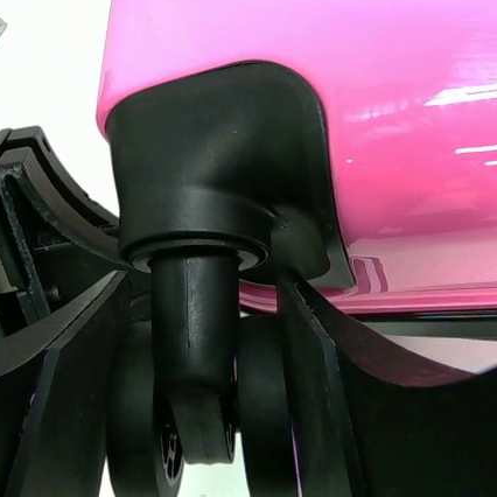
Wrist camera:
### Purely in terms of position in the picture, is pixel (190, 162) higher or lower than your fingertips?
higher

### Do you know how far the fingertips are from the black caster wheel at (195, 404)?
4.4cm

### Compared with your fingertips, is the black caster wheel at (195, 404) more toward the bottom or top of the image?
bottom

